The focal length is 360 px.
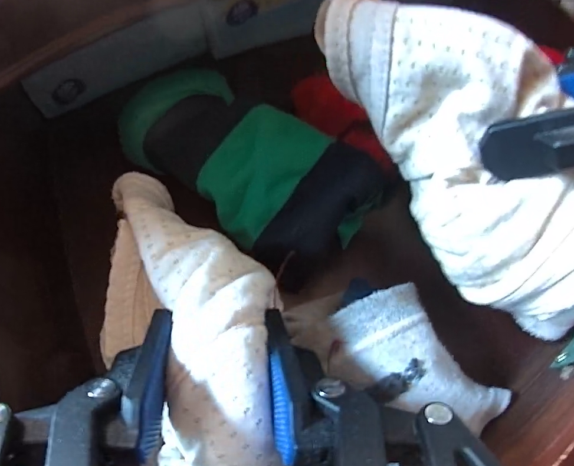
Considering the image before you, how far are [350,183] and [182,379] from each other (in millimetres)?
93

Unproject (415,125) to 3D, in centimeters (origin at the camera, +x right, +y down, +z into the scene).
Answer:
(3.8, -3.0, 9.6)

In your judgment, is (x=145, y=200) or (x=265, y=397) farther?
(x=145, y=200)

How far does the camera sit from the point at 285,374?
7.5cm

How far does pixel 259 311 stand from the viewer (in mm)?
93

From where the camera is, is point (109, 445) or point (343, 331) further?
point (343, 331)

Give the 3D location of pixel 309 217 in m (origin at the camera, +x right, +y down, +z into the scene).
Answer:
(0.008, -0.006, 0.133)

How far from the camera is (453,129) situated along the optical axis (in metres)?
0.09

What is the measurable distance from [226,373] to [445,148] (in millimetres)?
81

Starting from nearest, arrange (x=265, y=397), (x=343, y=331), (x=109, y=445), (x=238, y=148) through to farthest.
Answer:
(x=109, y=445)
(x=265, y=397)
(x=343, y=331)
(x=238, y=148)

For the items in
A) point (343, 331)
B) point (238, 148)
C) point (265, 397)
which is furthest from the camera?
point (238, 148)

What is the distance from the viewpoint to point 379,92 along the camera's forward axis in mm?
92

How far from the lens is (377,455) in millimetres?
53

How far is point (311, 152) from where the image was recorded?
0.14 m

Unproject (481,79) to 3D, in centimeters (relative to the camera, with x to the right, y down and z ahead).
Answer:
(5.2, -3.8, 7.7)

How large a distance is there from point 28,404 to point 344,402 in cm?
9.0

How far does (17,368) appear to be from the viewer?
0.08 meters

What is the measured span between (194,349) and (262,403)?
0.02 meters

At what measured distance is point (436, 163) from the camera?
0.10 m

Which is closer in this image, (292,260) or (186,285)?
(186,285)

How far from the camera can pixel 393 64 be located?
0.280 feet

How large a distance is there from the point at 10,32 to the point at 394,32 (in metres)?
0.12

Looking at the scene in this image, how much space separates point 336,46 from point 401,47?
0.062 ft
